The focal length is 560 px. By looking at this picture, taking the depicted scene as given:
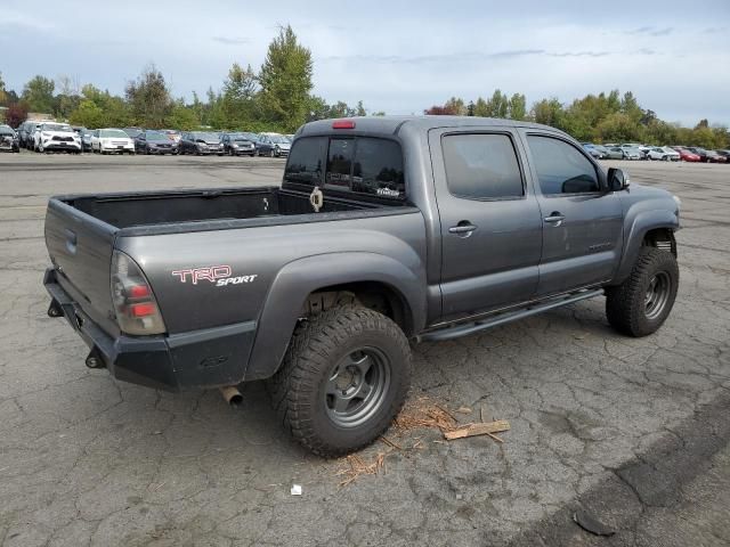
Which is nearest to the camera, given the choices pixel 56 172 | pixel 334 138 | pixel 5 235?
pixel 334 138

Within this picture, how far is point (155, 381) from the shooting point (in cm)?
246

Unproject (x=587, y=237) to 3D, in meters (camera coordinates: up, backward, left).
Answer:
(0.27, -4.18, -1.65)

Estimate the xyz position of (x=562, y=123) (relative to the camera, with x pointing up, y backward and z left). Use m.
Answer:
(20.21, -76.06, -26.67)

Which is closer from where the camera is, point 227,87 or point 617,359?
point 617,359

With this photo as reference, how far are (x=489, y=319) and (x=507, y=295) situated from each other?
0.19 metres

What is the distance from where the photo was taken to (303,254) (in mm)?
2701

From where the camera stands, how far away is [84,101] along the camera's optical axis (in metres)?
58.3

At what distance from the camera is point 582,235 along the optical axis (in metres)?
4.13

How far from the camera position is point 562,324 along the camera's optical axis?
5.24m

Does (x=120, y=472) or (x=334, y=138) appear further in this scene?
(x=334, y=138)

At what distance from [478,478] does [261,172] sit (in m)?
19.7

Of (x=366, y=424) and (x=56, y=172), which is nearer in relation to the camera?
(x=366, y=424)

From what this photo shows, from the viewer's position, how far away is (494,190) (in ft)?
11.9

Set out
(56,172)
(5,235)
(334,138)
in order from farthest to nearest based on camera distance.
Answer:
(56,172), (5,235), (334,138)

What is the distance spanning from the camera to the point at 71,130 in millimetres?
29391

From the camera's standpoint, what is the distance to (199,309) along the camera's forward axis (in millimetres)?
2441

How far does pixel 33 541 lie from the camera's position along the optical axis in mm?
2379

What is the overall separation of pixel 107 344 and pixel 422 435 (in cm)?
178

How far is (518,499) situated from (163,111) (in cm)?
5966

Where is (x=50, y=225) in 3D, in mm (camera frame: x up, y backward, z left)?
(295, -3439, 1915)

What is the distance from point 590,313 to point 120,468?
4391mm

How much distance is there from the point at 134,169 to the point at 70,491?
20073 mm
